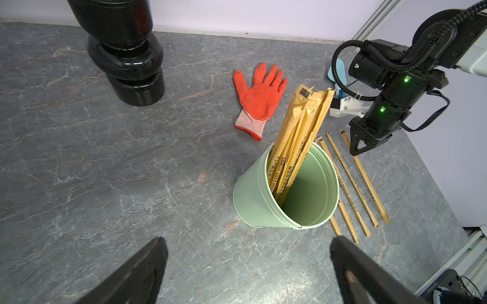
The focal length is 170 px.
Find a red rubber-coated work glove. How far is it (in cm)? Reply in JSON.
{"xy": [259, 98], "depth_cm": 42.4}
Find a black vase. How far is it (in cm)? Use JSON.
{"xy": [124, 48], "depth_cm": 24.1}
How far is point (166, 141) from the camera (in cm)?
32.9
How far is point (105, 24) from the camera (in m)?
0.206
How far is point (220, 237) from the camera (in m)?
0.296
